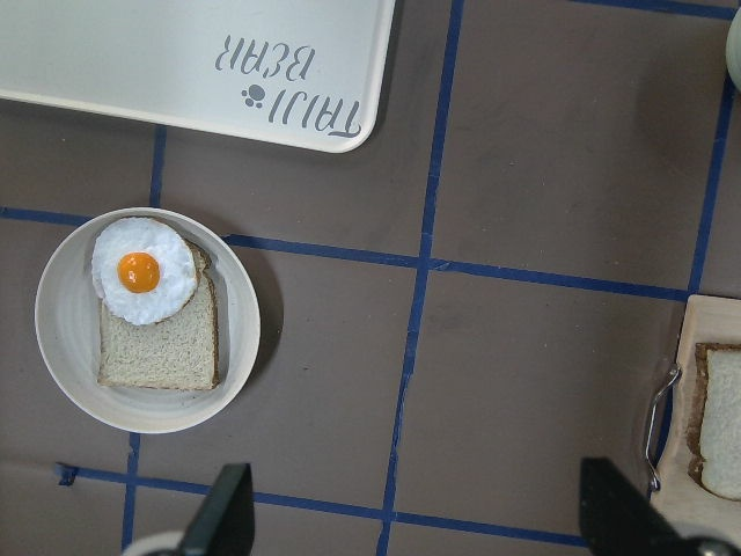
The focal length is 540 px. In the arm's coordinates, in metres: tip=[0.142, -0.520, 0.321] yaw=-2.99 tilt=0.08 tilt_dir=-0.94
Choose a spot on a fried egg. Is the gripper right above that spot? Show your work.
Fried egg: at (145, 278)
Where the gripper would land: (400, 326)
Offset right in the picture ≈ -0.217 m
Offset up in the picture ≈ 0.050 m
Picture right, in the arm's axes = (cos(yaw), sin(yaw)) = (cos(-2.99), sin(-2.99)) = (-0.989, -0.151)
Picture up, in the arm's axes = (-sin(yaw), cos(yaw)) = (0.151, -0.989)
Move = offset right × picture right + offset up × picture up = -0.217 × (-0.989, -0.151) + 0.050 × (0.151, -0.989) = (0.222, -0.017) m
Goal = tip + move = (0.142, -0.520) + (0.222, -0.017) = (0.364, -0.537) m
Distance to move = √(0.222² + (-0.017)²) = 0.223 m
Lined up (within 0.02 m)? 0.223 ≥ 0.02, so no
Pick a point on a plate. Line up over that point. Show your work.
Plate: at (67, 304)
Where the gripper would land: (400, 326)
Offset right in the picture ≈ -0.300 m
Offset up in the picture ≈ 0.028 m
Picture right, in the arm's axes = (cos(yaw), sin(yaw)) = (cos(-2.99), sin(-2.99)) = (-0.989, -0.151)
Picture up, in the arm's axes = (-sin(yaw), cos(yaw)) = (0.151, -0.989)
Move = offset right × picture right + offset up × picture up = -0.300 × (-0.989, -0.151) + 0.028 × (0.151, -0.989) = (0.301, 0.018) m
Goal = tip + move = (0.142, -0.520) + (0.301, 0.018) = (0.443, -0.502) m
Distance to move = √(0.301² + 0.018²) = 0.302 m
Lined up already (within 0.02 m)? 0.302 ≥ 0.02, so no
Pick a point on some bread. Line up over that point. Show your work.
Bread: at (713, 433)
Where the gripper would land: (400, 326)
Offset right in the picture ≈ 0.266 m
Offset up in the picture ≈ -0.096 m
Picture right, in the arm's axes = (cos(yaw), sin(yaw)) = (cos(-2.99), sin(-2.99)) = (-0.989, -0.151)
Picture up, in the arm's axes = (-sin(yaw), cos(yaw)) = (0.151, -0.989)
Move = offset right × picture right + offset up × picture up = 0.266 × (-0.989, -0.151) + (-0.096) × (0.151, -0.989) = (-0.278, 0.055) m
Goal = tip + move = (0.142, -0.520) + (-0.278, 0.055) = (-0.136, -0.465) m
Distance to move = √((-0.278)² + 0.055²) = 0.283 m
Lined up already (within 0.02 m)? 0.283 ≥ 0.02, so no
